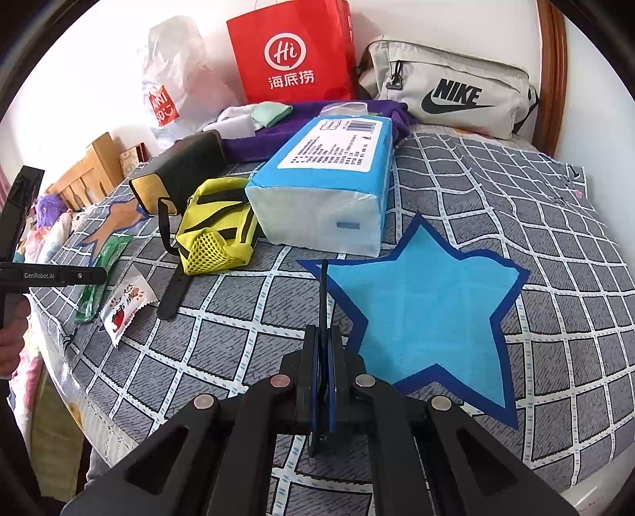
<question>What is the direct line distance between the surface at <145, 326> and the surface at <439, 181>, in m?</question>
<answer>0.304 m</answer>
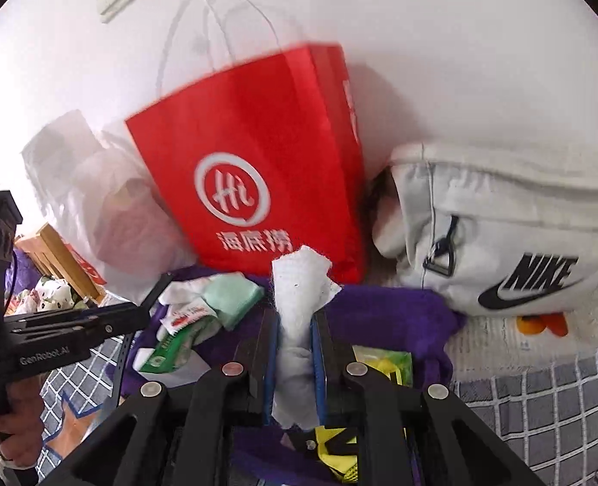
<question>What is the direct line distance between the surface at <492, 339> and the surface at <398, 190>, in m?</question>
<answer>0.193 m</answer>
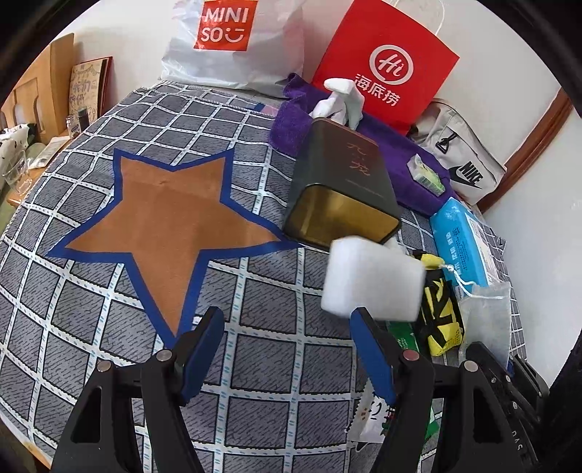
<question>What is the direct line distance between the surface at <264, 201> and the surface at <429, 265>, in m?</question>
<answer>0.168 m</answer>
